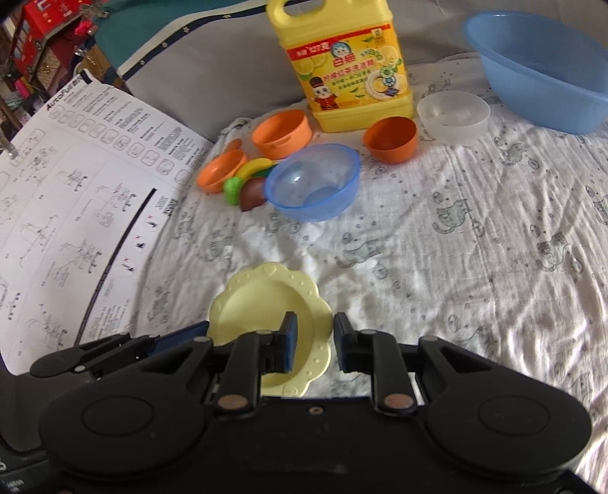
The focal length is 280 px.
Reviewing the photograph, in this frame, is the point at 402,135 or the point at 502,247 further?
the point at 402,135

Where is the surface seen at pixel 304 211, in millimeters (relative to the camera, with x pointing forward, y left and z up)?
(264, 10, 37)

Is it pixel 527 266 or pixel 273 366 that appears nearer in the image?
pixel 273 366

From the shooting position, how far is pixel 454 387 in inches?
2.23

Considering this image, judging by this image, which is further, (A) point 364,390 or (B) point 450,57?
(B) point 450,57

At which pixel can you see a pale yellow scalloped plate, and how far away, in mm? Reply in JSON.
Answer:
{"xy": [262, 300], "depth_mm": 178}

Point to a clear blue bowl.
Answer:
(314, 181)

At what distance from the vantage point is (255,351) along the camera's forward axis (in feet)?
0.27

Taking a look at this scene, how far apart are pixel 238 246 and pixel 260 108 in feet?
1.19

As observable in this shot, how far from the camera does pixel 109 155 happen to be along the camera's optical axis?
45.6 centimetres

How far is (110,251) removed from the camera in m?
0.40

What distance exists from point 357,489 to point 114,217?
0.56 meters

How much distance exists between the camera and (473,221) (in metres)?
0.24

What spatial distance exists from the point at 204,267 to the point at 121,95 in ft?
1.88

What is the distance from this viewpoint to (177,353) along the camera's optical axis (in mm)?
79

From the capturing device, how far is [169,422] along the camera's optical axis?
45 millimetres

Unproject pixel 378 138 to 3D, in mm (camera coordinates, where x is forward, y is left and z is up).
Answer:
(324, -79, 140)

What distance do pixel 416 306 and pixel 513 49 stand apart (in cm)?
47.9

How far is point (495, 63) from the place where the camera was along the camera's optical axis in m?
0.23
